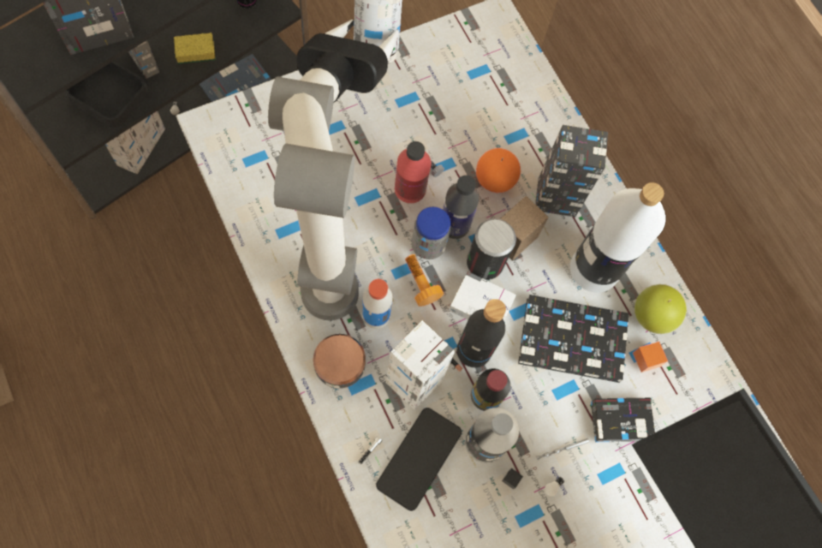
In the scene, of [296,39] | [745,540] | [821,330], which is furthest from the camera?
[296,39]

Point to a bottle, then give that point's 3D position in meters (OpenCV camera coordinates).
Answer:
[412,173], at (0.002, -0.167, 1.402)

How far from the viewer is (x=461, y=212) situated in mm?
1381

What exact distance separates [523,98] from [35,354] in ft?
4.81

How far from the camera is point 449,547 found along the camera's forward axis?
4.293 feet

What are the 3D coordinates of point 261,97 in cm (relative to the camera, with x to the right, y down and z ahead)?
(-27.6, -32.6, 156.0)

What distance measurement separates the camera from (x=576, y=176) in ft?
4.51

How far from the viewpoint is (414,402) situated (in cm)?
133.0

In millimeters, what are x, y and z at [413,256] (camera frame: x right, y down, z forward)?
(4, -30, 1435)

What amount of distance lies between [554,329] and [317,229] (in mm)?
528

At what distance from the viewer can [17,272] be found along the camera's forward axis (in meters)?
2.31

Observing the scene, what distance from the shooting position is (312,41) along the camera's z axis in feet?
4.29

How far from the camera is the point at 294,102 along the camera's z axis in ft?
3.77

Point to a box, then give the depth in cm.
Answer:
(418,365), 120.1 cm

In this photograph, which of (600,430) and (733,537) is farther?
(600,430)

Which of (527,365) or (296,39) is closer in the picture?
(527,365)

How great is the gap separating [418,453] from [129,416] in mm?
1126

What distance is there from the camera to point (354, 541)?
2.12 m

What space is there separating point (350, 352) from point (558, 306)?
14.19 inches
